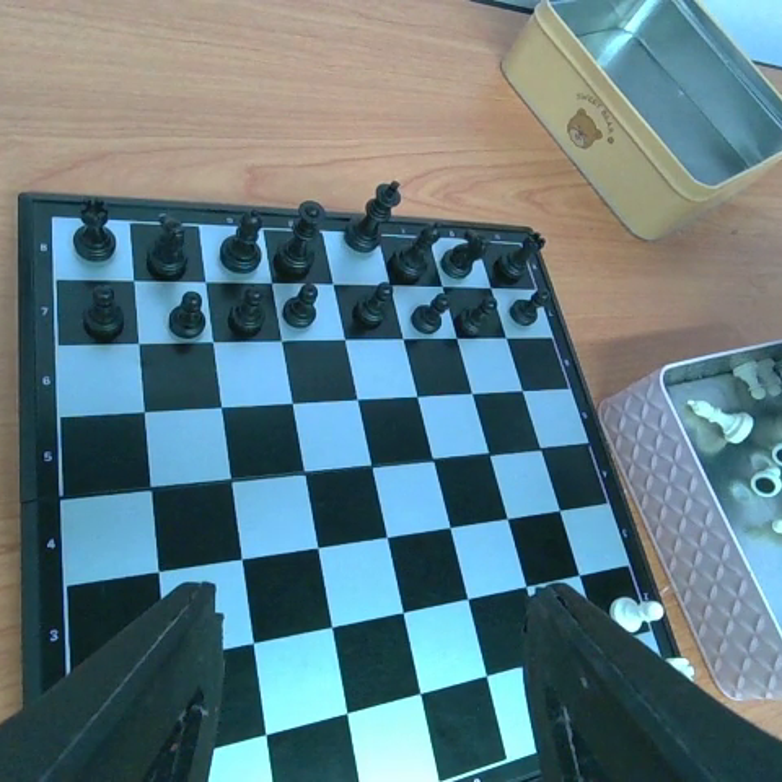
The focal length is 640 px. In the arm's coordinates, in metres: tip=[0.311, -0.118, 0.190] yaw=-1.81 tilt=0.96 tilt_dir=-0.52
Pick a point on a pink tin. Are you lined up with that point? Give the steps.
Pink tin: at (681, 522)
Where the gripper would land if it went straight down: (205, 681)
Gap right in the picture ≈ 0.230 m
Gap up in the picture ≈ 0.078 m
Picture right, in the arm's axes = (cos(yaw), sin(yaw)) = (cos(-1.81), sin(-1.81)) = (-0.237, -0.972)
Picture up, in the arm's axes = (-sin(yaw), cos(yaw)) = (0.972, -0.237)
Move = gap right × picture right + gap up × picture up = 0.230 × (-0.237, -0.972) + 0.078 × (0.972, -0.237) = (0.021, -0.242) m
Goal = tip + move = (0.311, -0.118) + (0.021, -0.242) = (0.332, -0.360) m
Length of the move = √(0.021² + (-0.242)²) = 0.243 m
Lined up (within 0.02 m)? 0.243 ≥ 0.02, so no
